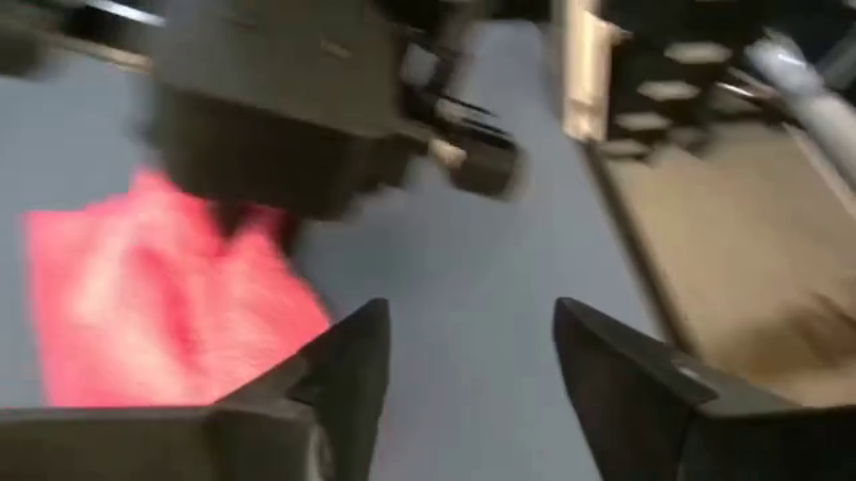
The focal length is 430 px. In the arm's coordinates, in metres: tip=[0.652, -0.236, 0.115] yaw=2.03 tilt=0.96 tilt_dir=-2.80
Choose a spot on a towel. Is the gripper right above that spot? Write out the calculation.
Towel: at (162, 307)
Spot straight below the gripper: (420, 416)
Gap right in the image ≈ -0.120 m
Gap up in the image ≈ 0.042 m
Image right, in the arm's axes = (cos(yaw), sin(yaw)) = (cos(2.03), sin(2.03)) = (-0.443, 0.896)
Image up, in the arm's axes = (-sin(yaw), cos(yaw)) = (-0.896, -0.443)
Move = gap right * image right + gap up * image up = -0.120 * (-0.443, 0.896) + 0.042 * (-0.896, -0.443) = (0.016, -0.126) m
Target = tip + move = (0.652, -0.236) + (0.016, -0.126) = (0.668, -0.362) m
Distance to move = sqrt(0.016^2 + (-0.126)^2) = 0.127 m
Lined up (within 0.02 m)? 0.127 >= 0.02, so no
